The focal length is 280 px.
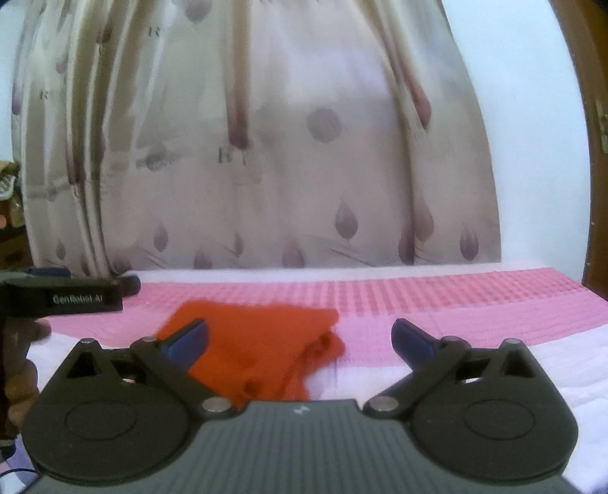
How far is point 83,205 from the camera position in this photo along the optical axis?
65.2 centimetres

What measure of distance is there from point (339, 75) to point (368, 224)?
1.166ft

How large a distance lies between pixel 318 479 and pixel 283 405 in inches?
0.85

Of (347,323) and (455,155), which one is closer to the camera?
(347,323)

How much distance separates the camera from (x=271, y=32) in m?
0.530

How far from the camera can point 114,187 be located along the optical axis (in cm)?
64.6

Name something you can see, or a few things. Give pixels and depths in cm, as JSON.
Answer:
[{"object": "pale curtain", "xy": [265, 152], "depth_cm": 61.8}, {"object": "bed", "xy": [437, 303], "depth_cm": 44.0}, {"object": "white wall", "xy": [532, 133], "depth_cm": 50.1}]

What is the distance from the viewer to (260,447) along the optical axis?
44mm

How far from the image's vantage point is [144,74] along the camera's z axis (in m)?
0.580

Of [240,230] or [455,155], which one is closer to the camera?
[455,155]

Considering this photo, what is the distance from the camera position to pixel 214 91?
595 mm

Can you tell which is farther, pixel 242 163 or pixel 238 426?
pixel 242 163

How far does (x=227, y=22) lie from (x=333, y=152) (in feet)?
1.521

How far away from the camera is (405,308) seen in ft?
1.432

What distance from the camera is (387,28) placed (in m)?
0.473

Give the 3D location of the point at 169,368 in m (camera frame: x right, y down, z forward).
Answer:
(-0.038, 0.032, 0.070)

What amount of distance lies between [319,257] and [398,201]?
0.749ft

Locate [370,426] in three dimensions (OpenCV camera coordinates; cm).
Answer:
(1.4, 3.5, 4.9)
